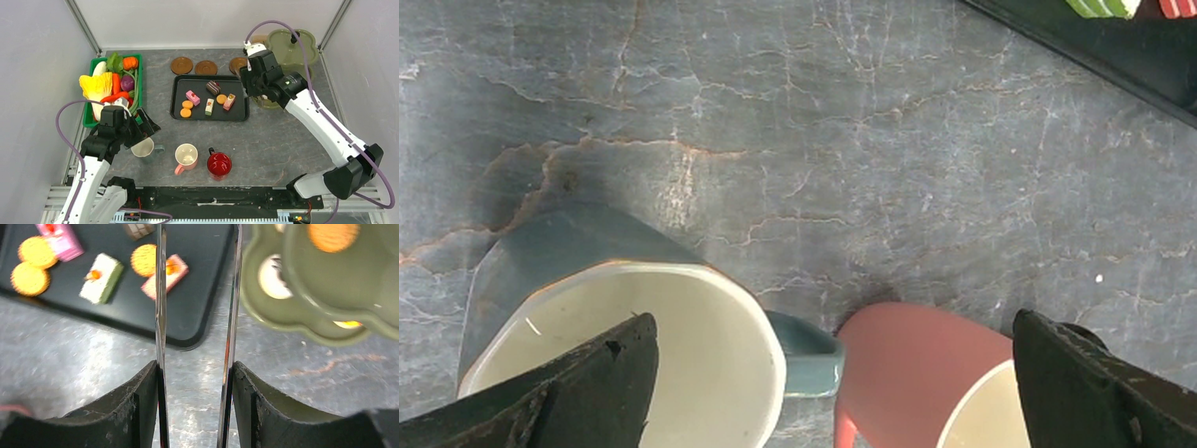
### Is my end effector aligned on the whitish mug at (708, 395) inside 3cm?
no

